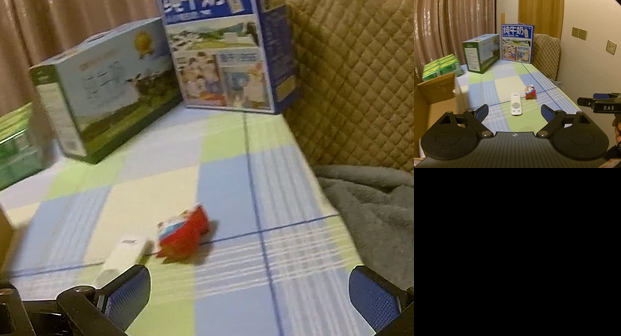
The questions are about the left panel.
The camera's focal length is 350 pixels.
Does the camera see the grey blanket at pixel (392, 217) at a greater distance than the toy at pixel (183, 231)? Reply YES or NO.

YES

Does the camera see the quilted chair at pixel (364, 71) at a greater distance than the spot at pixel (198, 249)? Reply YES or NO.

YES

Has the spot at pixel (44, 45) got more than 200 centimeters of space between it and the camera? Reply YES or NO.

NO

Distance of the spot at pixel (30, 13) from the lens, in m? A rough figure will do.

approx. 1.32 meters

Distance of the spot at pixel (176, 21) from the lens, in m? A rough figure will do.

approx. 0.64 meters

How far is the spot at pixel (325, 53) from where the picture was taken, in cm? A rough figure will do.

approx. 67 centimeters

